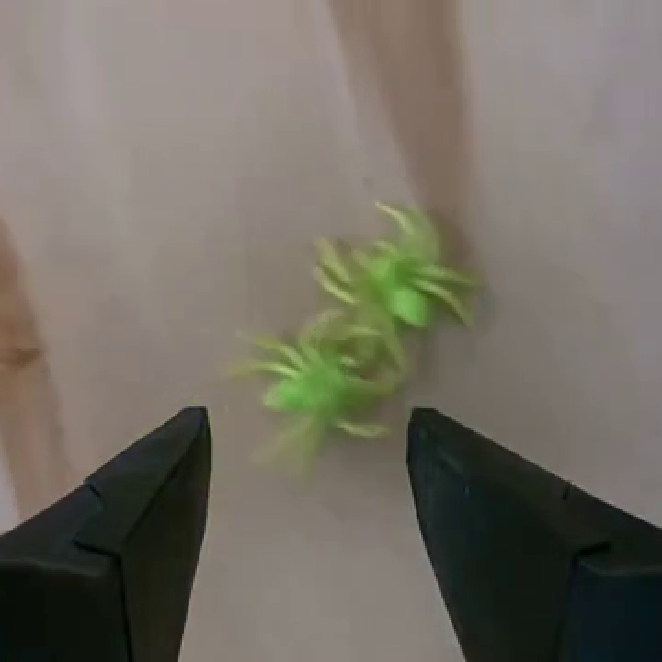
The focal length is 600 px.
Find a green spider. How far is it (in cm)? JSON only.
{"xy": [398, 276], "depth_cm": 12.6}
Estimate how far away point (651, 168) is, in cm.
12.3
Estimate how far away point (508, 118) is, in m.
0.124
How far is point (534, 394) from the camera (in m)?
0.127
